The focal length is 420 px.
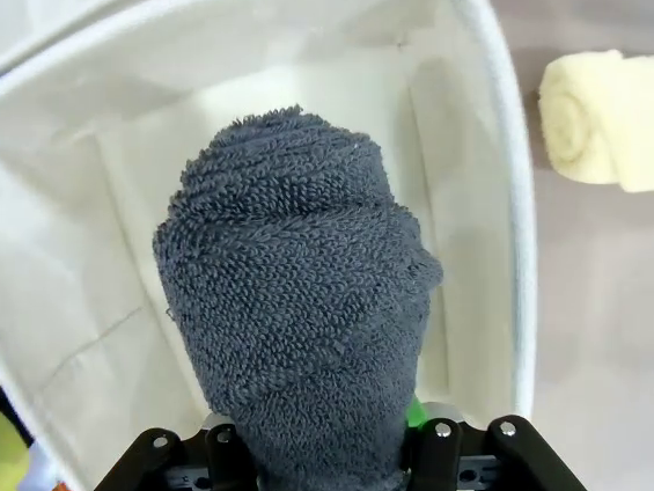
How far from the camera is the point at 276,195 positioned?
3.71 inches

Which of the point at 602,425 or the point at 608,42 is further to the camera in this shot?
the point at 602,425

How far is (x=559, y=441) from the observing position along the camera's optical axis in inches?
12.33

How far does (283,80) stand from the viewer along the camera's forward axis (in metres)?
0.229

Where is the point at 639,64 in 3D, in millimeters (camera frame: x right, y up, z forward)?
(168, 100, 166)

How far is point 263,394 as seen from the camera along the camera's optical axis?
0.094 metres

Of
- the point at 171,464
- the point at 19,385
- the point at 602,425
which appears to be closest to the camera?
the point at 171,464

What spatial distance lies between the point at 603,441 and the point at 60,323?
1.499 feet

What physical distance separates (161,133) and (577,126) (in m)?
0.236

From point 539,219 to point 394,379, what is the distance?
7.93 inches

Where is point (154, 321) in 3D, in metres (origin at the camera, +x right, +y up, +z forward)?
(-0.120, -0.052, 0.273)

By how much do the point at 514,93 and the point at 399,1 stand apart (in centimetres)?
5.5

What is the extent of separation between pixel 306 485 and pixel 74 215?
0.648ft

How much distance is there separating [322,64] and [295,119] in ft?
0.476

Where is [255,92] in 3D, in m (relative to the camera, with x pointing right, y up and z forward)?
(-0.041, 0.090, 0.232)

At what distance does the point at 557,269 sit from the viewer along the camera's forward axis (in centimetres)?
26.1

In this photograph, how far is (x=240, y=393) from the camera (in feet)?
0.313

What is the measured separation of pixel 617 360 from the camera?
28.4 cm

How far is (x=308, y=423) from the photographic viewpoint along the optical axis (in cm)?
9.5

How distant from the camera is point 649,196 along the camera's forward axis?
0.240 m

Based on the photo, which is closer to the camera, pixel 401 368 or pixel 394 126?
pixel 401 368

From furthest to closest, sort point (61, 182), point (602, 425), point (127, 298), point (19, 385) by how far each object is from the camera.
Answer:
point (602, 425), point (127, 298), point (61, 182), point (19, 385)

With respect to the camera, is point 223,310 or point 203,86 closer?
point 223,310
